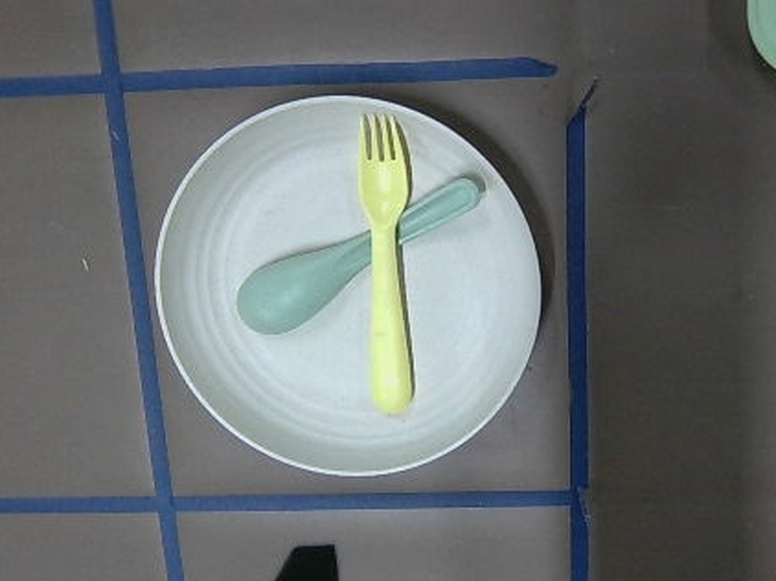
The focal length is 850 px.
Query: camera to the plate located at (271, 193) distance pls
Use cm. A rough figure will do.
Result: 45 cm
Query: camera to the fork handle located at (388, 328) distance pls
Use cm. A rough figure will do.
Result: 46 cm
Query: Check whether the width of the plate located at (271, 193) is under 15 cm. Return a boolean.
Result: False
